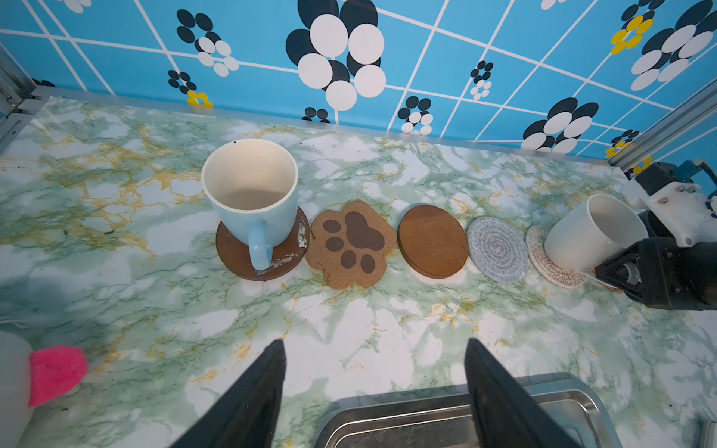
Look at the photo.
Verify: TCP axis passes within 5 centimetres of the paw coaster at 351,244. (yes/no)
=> no
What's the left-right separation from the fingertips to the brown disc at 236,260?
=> Around 16.4 centimetres to the left.
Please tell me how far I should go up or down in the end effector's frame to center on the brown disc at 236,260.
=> The gripper's vertical error to the brown disc at 236,260, expressed in its own frame, is 10.1 centimetres down.
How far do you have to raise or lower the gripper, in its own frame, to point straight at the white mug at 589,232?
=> The up/down offset of the white mug at 589,232 from the tool axis, in gripper coordinates, is 8.9 centimetres down.
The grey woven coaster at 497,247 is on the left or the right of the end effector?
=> Should be right.
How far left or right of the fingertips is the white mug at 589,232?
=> About 29.3 centimetres to the right.
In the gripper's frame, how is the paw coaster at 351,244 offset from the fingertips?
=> The TCP reaches the paw coaster at 351,244 after a tool-frame translation of 2.6 centimetres to the left, 11.1 centimetres down and 23.1 centimetres forward.
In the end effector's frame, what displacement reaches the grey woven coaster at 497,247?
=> The TCP reaches the grey woven coaster at 497,247 after a tool-frame translation of 20.2 centimetres to the right, 14.3 centimetres down and 27.0 centimetres forward.
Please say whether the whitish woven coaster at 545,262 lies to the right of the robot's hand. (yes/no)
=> yes
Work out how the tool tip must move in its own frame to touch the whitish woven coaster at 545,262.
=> Shift 28.2 centimetres to the right, 16.6 centimetres down and 26.4 centimetres forward.
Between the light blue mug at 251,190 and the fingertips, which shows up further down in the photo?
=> In the photo, the fingertips appear further down.
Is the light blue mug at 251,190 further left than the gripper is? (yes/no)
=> yes
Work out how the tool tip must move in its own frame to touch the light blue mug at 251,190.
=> The hand-frame displacement from the fingertips to the light blue mug at 251,190 is 14.0 centimetres to the left, 2.6 centimetres down and 21.2 centimetres forward.
